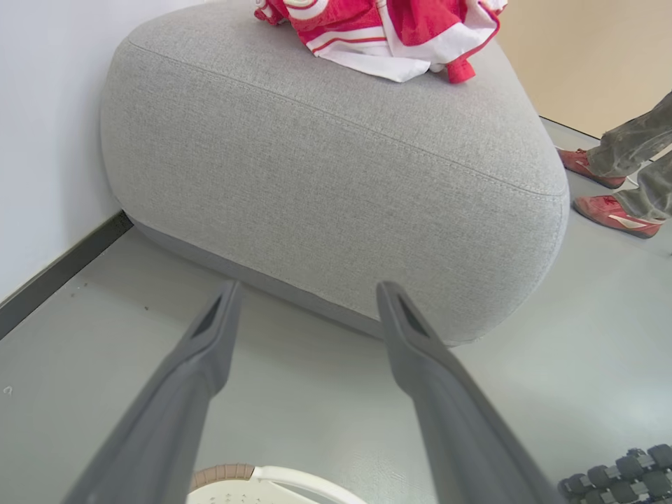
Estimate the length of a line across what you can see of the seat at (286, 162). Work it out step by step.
Real span: about 51.2 cm
Edges: (100, 129), (568, 213)
Span in the image = sqrt((568 - 100)^2 + (213 - 129)^2) = 475 px
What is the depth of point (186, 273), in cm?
52.8
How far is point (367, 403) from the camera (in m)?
0.461
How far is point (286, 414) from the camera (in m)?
0.424
